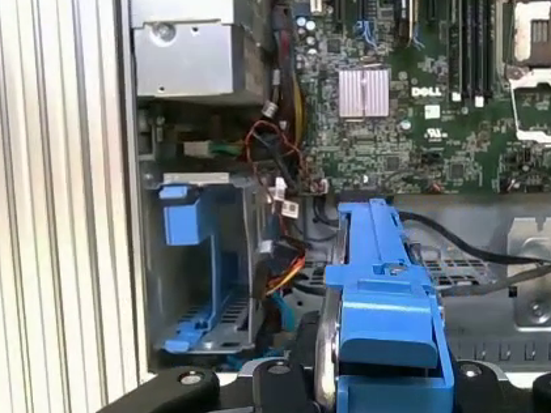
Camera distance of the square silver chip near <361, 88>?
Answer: 46.0 cm
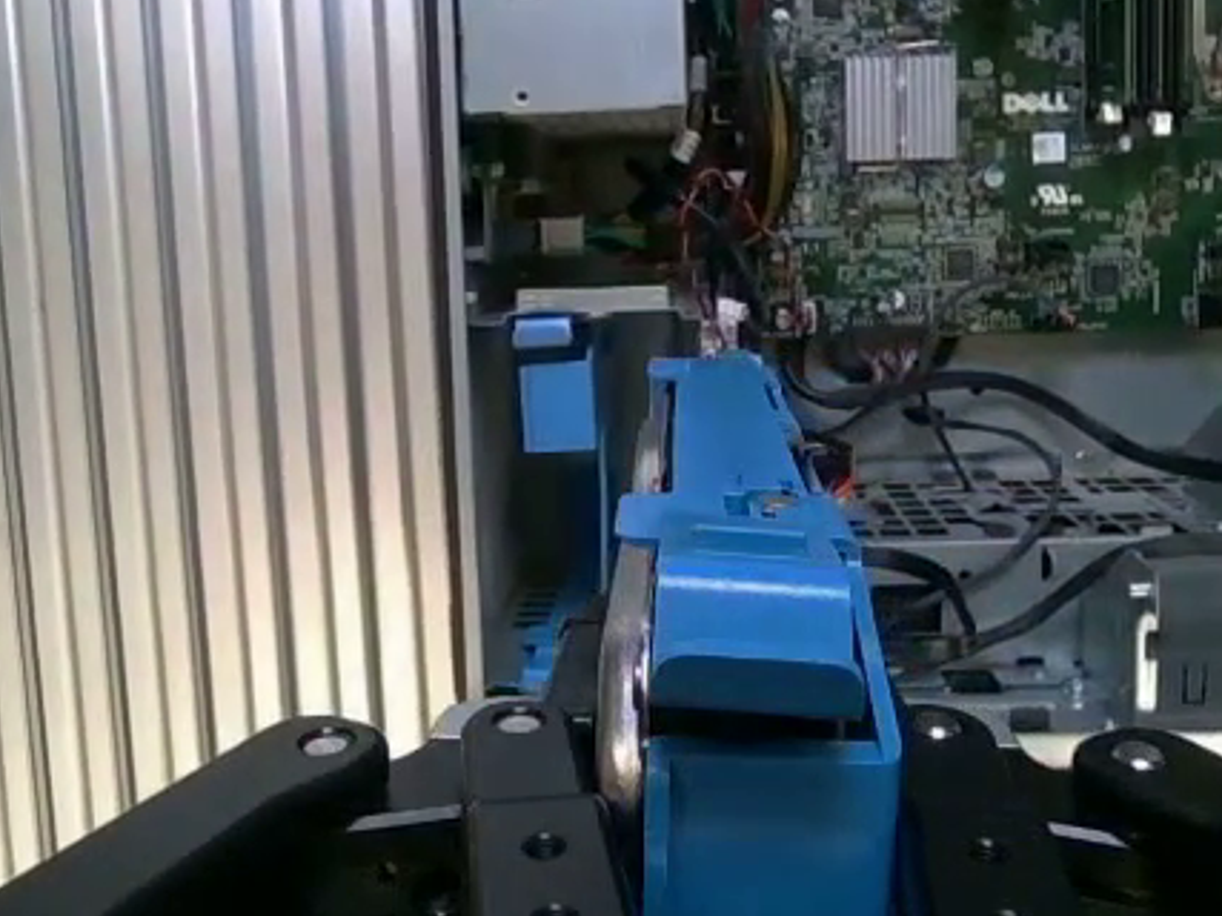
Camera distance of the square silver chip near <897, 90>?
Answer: 44.8 cm
